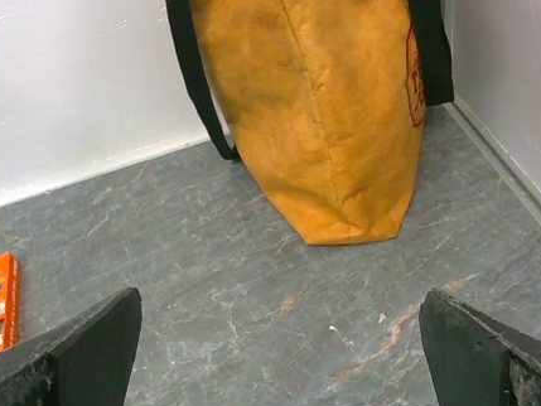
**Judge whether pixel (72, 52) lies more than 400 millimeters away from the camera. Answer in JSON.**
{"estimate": true}

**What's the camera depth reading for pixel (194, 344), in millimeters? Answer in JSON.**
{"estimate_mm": 493}

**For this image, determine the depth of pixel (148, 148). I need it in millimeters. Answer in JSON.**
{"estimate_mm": 778}

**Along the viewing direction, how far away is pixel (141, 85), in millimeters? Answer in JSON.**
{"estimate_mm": 723}

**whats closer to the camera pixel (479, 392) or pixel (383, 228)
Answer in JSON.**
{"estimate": "pixel (479, 392)"}

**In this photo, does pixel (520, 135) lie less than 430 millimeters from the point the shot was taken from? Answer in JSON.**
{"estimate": false}

